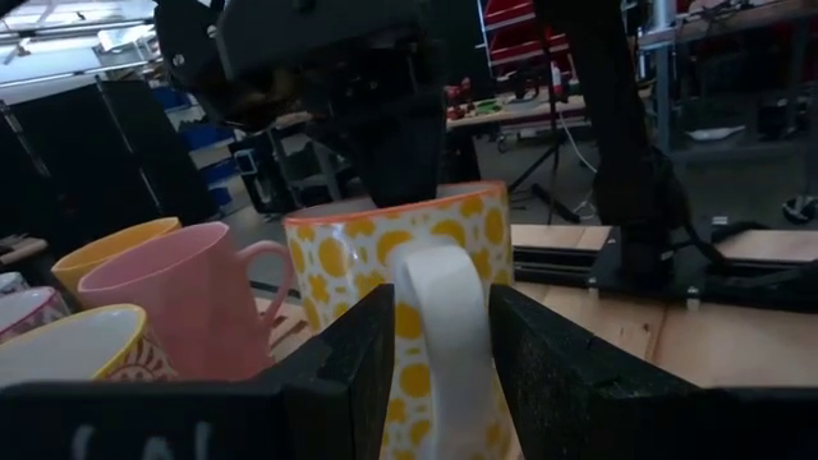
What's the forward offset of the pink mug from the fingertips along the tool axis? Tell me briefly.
0.106 m along the approach axis.
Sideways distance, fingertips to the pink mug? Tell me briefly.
0.132 m to the left, roughly.
